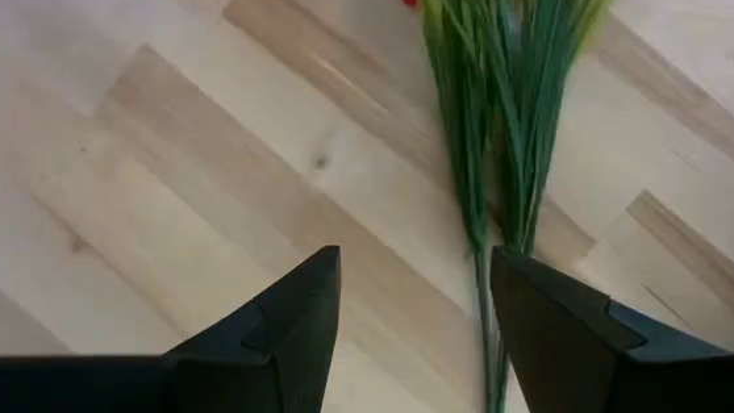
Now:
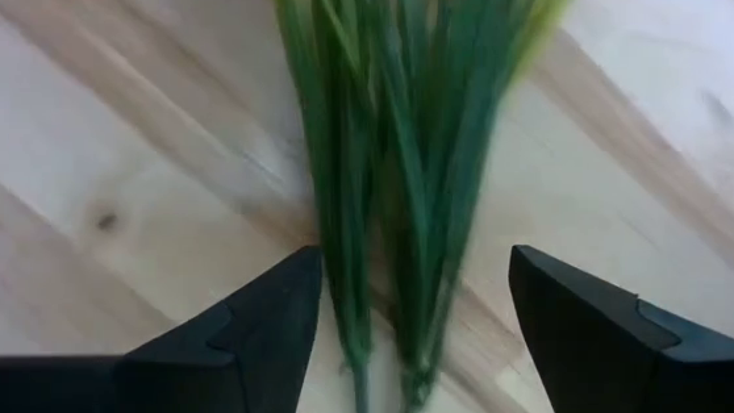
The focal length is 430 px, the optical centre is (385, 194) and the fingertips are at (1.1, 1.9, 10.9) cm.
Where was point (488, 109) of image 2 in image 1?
[560, 75]
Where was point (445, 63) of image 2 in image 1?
[530, 49]
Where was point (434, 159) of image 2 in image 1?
[527, 112]
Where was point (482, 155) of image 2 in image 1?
[557, 106]
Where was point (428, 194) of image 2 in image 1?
[524, 134]
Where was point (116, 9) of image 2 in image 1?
[321, 33]
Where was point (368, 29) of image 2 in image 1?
[479, 29]
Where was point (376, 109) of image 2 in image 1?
[485, 79]
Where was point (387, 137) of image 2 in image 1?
[494, 96]
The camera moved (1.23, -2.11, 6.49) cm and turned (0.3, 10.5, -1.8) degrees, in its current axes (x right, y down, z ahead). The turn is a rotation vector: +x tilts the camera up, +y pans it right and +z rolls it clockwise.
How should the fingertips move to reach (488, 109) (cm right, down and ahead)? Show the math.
Same point in image 1: (560, 75)
Lens distortion: small
Corrected for the turn = (560, 75) rotated by (-0.3, -10.5, 1.8) degrees = (477, 88)
Shift in y = 88 − 109 = -21 px
Pixels from centre = 88 − 194 = -106 px
Depth = (focal length × move down − pixels from centre × move ahead) ÷ shift = (430 × (-2.11) − (-106) × 6.49) ÷ (-21) = (-907.3 − (-687.94)) ÷ (-21) = -219.36 ÷ (-21) = 10.4 cm
Right of the camera = (x − centre x) × depth ÷ focal length = (488 − 385) × 10.4 ÷ 430 = 2.5 cm
Down from the camera = (y − centre y) × depth ÷ focal length = (109 − 194) × 10.4 ÷ 430 = -2.1 cm
From the fingertips = (right, down, depth) − fingertips = (2.5, -2.1, 10.4) − (1.1, 1.9, 10.9) = (1.4, -4.0, -0.5) cm
Between the fingers? no
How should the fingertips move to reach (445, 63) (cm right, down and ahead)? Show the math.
Same point in image 1: (530, 49)
Lens distortion: small
Corrected for the turn = (530, 49) rotated by (-0.3, -10.5, 1.8) degrees = (450, 61)
Shift in x = 450 − 445 = 5 px, too small to triangulate
Estimated depth ≈ 10.4 cm
Right of the camera = (x − centre x) × depth ÷ focal length = (445 − 385) × 10.4 ÷ 430 = 1.5 cm
Down from the camera = (y − centre y) × depth ÷ focal length = (63 − 194) × 10.4 ÷ 430 = -3.2 cm
From the fingertips = (right, down, depth) − fingertips = (1.5, -3.2, 10.4) − (1.1, 1.9, 10.9) = (0.4, -5.1, -0.5) cm
Between the fingers? no
